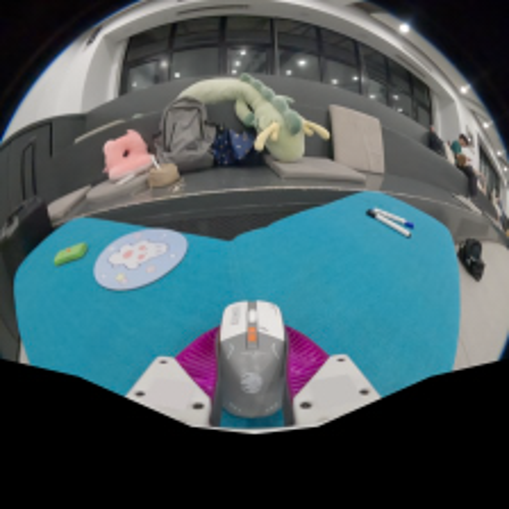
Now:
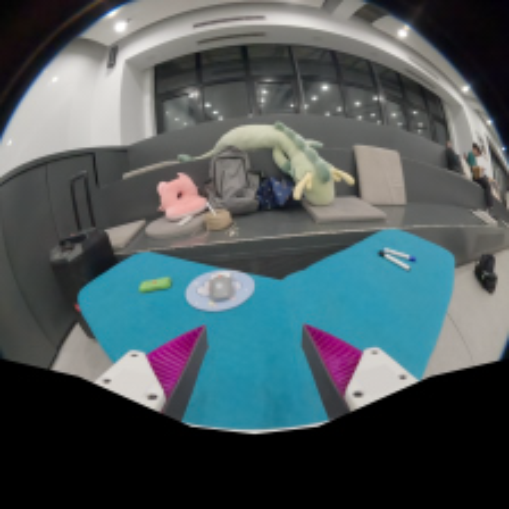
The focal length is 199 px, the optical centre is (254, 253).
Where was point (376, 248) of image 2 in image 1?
[362, 208]
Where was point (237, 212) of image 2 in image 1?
[187, 168]
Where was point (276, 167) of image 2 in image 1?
[237, 119]
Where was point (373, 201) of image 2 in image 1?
[349, 164]
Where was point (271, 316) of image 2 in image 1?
[204, 300]
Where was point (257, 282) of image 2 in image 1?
[192, 244]
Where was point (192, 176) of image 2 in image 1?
[142, 132]
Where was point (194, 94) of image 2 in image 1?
[163, 60]
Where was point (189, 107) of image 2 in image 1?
[156, 75]
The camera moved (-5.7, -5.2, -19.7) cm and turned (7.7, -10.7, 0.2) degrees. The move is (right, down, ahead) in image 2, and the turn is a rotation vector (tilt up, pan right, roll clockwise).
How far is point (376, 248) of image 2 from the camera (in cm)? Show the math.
Same point in image 1: (362, 208)
Lens distortion: too large to triangulate
Depth ≈ 68.0 cm
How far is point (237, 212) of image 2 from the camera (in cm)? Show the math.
Same point in image 1: (187, 168)
Lens distortion: too large to triangulate
Depth ≈ 121.1 cm
